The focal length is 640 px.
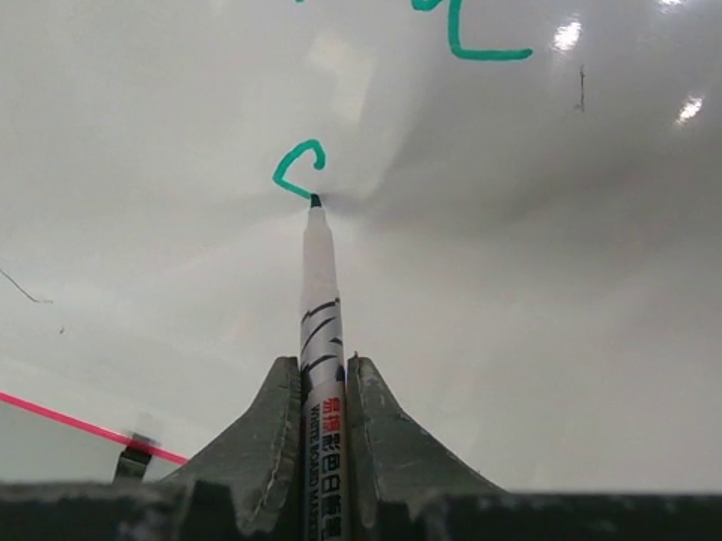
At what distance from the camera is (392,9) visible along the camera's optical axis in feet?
0.479

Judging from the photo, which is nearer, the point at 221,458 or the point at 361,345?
the point at 221,458

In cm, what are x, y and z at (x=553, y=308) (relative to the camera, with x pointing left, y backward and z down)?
(-5.8, -19.7, 1.2)

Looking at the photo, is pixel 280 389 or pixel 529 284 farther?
pixel 529 284

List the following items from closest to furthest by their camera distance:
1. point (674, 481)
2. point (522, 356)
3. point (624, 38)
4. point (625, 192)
point (624, 38) → point (625, 192) → point (522, 356) → point (674, 481)

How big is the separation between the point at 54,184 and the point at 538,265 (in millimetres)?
148

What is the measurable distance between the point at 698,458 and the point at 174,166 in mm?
206

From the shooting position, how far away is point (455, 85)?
15.5 cm

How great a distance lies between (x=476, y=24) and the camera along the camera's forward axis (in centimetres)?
14.5

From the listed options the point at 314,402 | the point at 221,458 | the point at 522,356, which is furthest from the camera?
the point at 522,356

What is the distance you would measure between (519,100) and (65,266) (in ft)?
0.522

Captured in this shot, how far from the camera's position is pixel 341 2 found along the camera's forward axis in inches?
5.75

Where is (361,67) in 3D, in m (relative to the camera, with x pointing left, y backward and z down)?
(0.000, -0.156, -0.048)

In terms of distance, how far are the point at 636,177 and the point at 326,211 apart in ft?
0.268

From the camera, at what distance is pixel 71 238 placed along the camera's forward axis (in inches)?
8.22

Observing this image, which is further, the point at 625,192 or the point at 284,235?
the point at 284,235

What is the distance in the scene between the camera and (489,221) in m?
0.179

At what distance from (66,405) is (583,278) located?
225 mm

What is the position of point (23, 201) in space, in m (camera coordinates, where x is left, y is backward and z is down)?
(0.108, -0.201, -0.022)

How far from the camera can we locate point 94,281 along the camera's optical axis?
221mm

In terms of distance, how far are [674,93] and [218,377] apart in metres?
0.180

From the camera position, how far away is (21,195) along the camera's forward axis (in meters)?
0.199

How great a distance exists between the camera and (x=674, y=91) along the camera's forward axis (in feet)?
0.489
